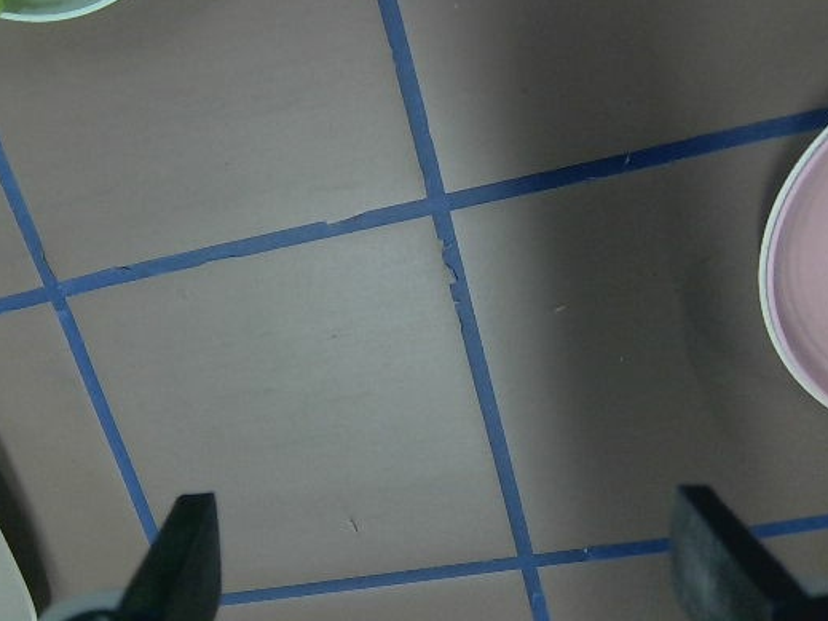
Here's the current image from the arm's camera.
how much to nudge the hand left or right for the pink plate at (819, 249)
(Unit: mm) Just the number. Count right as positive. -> +207
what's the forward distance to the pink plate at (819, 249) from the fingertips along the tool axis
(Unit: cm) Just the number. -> 22
